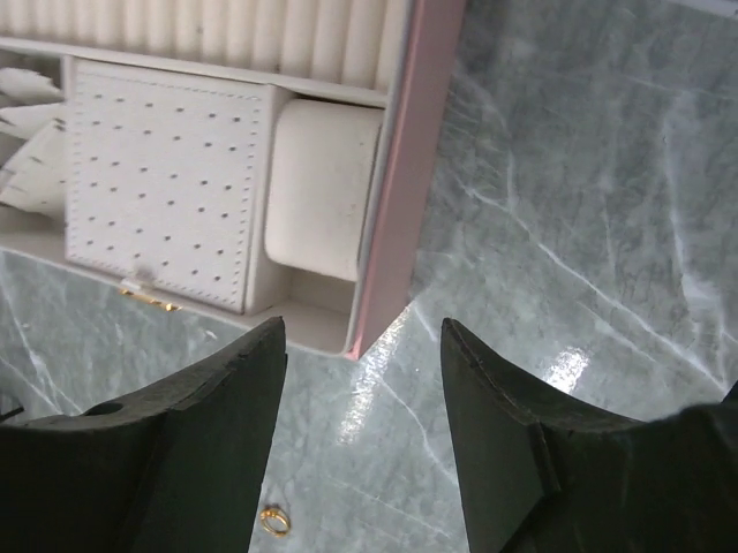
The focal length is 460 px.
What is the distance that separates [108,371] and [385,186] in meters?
0.301

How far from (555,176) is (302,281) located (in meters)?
0.136

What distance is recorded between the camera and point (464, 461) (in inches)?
4.20

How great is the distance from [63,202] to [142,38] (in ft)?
0.374

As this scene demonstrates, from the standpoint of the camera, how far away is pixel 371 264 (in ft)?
0.581

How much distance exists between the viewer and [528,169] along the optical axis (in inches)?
8.87

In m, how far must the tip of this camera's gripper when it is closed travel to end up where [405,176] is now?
0.073

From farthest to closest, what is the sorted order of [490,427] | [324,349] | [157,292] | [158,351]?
[158,351] → [157,292] → [324,349] → [490,427]

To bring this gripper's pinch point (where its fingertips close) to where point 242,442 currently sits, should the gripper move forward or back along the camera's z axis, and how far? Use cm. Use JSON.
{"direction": "back", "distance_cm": 4.7}

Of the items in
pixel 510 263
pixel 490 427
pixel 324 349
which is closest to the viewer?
pixel 490 427

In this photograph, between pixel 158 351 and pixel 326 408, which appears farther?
pixel 158 351

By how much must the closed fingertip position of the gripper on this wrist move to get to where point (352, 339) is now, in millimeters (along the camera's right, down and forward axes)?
(-5, 8, 34)

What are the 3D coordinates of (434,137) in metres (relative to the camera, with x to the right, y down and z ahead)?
(0.028, -0.067, 0.223)

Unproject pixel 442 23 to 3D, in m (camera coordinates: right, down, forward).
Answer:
(0.027, -0.103, 0.186)

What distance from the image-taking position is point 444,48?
0.201 m

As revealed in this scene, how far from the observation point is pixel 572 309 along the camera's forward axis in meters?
0.233

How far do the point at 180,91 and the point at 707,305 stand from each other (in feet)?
0.850

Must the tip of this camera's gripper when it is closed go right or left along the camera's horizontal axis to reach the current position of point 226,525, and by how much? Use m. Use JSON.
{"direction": "left", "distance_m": 0.026}

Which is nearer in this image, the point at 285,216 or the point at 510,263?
the point at 285,216

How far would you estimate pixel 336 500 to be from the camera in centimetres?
30.8

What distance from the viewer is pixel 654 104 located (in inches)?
7.98

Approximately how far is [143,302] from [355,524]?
21.6 cm

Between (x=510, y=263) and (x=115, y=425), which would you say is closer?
(x=115, y=425)

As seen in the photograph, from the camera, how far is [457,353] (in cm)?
11.5

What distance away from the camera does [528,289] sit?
23.8 cm

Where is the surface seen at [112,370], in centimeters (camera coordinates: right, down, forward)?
(-20.7, 7.5, 35.0)

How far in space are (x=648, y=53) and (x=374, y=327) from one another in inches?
6.80
